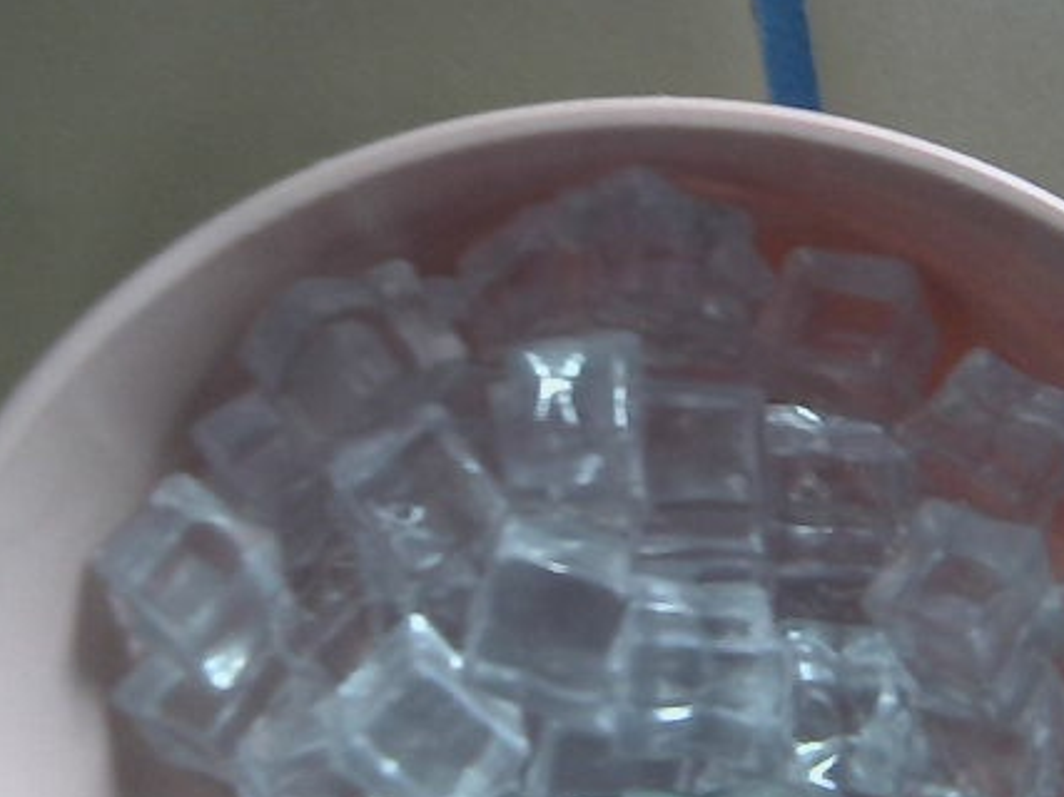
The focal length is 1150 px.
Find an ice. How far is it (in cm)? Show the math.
Position in the image: (1002, 439)
Opposite edges: (964, 500), (1030, 377)
Size in the image = √((1030 - 964)² + (500 - 377)²) = 140 px
Physical size ≈ 2.2 cm
Depth = focal length × physical size / size in the image = 1150 × 2.2 / 140 = 18.1 cm
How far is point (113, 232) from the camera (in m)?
0.234
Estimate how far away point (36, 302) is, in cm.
23.5
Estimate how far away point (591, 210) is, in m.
0.168
